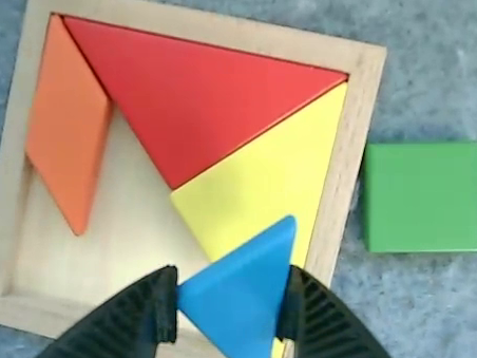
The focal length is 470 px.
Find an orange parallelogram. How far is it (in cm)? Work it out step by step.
Position in the image: (69, 133)
Edges: (29, 116), (106, 133)
Size in pixels = √((106 - 29)² + (133 - 116)²) = 79 px
Real size ≈ 2.7 cm
Distance from the camera = focal length · real size / size in pixels = 470 · 2.7 / 79 = 16.1 cm
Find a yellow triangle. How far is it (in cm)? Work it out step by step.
Position in the image: (269, 187)
Edges: (255, 138), (313, 227)
Size in pixels = √((313 - 255)² + (227 - 138)²) = 106 px
Real size ≈ 3.5 cm
Distance from the camera = focal length · real size / size in pixels = 470 · 3.5 / 106 = 15.5 cm
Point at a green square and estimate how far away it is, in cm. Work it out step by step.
Position in the image: (422, 198)
Edges: (421, 142), (423, 251)
Size in pixels = √((423 - 421)² + (251 - 142)²) = 109 px
Real size ≈ 3.5 cm
Distance from the camera = focal length · real size / size in pixels = 470 · 3.5 / 109 = 15.1 cm
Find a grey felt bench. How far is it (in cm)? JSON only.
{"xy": [454, 24], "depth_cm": 15.9}
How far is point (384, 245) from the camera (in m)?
0.156
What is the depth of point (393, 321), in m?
0.166
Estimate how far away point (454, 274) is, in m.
0.163
